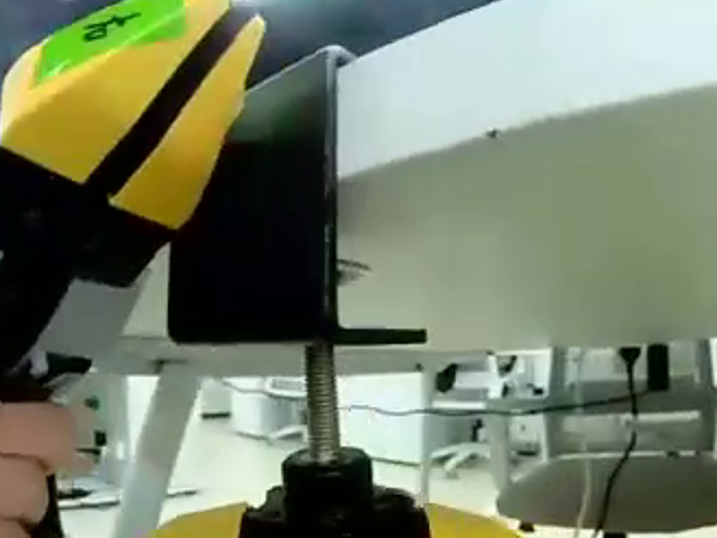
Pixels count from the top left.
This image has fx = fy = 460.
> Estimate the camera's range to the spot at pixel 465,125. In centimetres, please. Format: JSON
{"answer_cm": 6.4}
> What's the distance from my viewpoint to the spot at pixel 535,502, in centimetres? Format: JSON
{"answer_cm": 79.7}
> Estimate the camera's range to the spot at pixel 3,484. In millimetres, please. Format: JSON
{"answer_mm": 86}
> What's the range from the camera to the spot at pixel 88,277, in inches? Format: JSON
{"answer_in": 3.6}
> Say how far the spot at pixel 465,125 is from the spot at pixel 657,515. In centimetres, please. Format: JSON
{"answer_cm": 86.4}
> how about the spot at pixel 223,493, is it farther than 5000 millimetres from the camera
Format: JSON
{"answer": false}
